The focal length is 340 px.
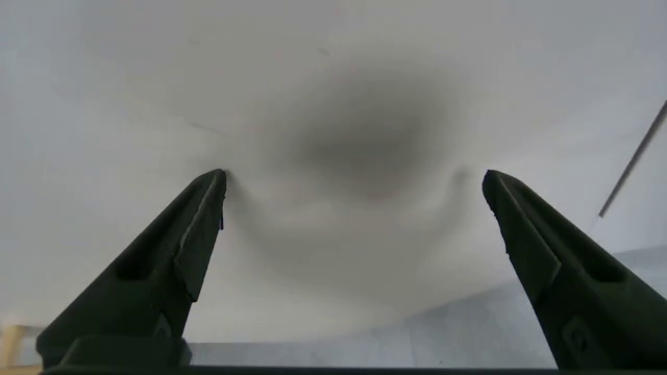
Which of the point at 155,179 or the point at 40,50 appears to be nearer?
the point at 40,50

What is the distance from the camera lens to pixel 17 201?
15.9 centimetres

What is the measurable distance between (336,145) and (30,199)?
5.74 inches

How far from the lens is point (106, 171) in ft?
0.501

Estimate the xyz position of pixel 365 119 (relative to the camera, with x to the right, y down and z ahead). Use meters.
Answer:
(0.015, -0.030, 0.152)

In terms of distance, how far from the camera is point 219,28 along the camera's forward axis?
12.3cm

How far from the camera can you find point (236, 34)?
125mm

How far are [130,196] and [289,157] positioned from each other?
0.259 ft

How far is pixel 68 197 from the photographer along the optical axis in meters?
0.159

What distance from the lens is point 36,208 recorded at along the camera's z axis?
16.1 centimetres

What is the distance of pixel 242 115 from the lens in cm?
14.4

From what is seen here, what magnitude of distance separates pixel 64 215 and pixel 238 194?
8.5 centimetres

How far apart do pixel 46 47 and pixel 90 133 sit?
35 mm

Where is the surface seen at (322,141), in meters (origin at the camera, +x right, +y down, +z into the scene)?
(-0.004, -0.021, 0.156)

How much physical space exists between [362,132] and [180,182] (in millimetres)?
89

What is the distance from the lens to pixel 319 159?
0.536 feet

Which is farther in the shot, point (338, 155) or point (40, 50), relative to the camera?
point (338, 155)

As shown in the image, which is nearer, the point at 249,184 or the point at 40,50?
the point at 40,50

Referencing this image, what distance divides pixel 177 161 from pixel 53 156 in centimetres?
5.1

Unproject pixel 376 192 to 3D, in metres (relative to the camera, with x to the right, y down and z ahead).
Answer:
(0.023, 0.003, 0.176)

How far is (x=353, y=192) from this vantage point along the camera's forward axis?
0.176m
